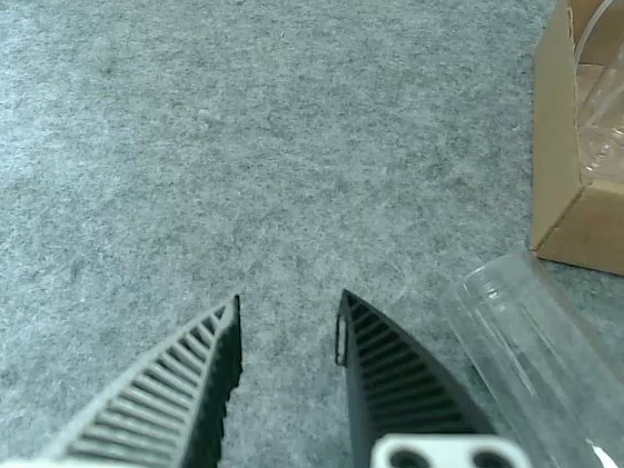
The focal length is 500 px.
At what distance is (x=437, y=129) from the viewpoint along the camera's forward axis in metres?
0.268

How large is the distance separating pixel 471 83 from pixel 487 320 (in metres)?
0.146

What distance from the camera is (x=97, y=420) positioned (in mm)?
82

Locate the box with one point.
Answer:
[564,159]

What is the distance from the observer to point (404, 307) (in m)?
0.215

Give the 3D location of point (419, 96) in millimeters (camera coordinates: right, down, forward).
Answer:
(60, -77, 280)

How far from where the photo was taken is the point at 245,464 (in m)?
0.182

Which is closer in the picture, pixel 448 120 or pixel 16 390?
pixel 16 390

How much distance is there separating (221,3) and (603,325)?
10.85 inches

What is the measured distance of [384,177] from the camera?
0.248m

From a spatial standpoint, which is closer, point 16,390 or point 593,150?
point 16,390

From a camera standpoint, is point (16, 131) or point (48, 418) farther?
point (16, 131)

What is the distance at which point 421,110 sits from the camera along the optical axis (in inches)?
10.81

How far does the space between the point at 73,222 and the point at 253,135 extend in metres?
0.097

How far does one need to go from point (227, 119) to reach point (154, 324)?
0.117 metres

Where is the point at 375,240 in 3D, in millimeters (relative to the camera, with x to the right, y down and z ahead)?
(29, 3, 232)

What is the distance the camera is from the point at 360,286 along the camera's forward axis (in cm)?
21.9

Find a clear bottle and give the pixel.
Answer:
(543, 347)

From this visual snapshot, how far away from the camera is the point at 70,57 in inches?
11.40
